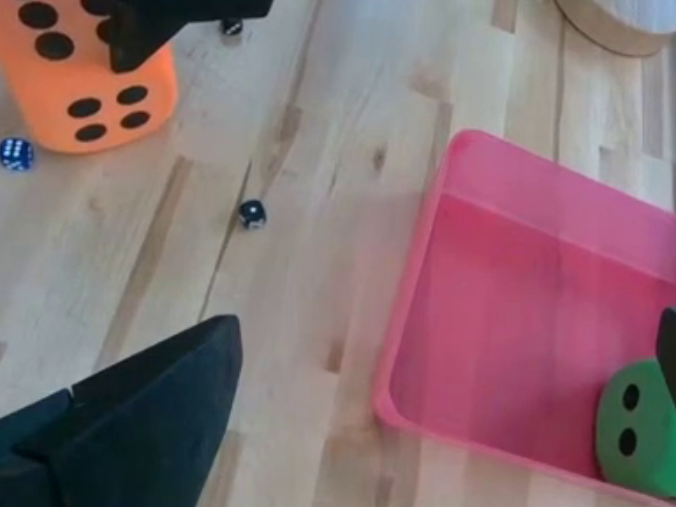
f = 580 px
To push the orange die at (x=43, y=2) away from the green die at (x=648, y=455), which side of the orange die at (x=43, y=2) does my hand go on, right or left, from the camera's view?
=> right
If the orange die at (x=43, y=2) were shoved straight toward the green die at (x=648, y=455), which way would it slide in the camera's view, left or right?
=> right
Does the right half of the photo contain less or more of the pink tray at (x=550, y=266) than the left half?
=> more
